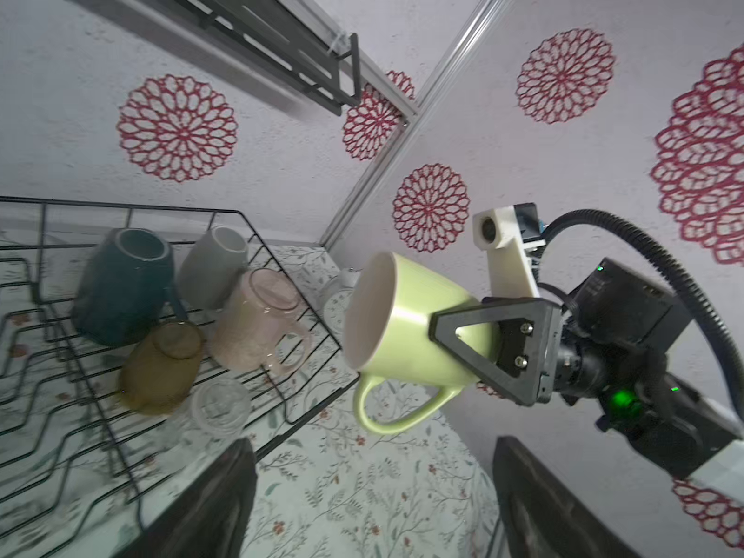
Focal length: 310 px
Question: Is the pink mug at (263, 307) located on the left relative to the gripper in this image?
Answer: Yes

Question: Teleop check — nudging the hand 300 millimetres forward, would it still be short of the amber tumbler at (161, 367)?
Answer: No

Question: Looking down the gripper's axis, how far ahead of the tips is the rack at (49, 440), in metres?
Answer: 0.128 metres

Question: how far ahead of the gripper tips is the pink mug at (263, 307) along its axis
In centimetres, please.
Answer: 25.2 centimetres

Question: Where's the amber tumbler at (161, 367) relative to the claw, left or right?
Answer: Left

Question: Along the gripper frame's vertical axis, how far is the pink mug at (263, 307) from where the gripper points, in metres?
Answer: Down: 0.109 metres

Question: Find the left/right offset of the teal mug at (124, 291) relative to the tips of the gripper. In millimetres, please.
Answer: Left: 260 millimetres

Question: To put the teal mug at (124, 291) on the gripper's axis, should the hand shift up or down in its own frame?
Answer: Down

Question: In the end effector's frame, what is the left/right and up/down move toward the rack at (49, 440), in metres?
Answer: Left: 0.305 metres, down: 0.167 metres

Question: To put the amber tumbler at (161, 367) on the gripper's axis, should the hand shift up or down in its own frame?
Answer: Down

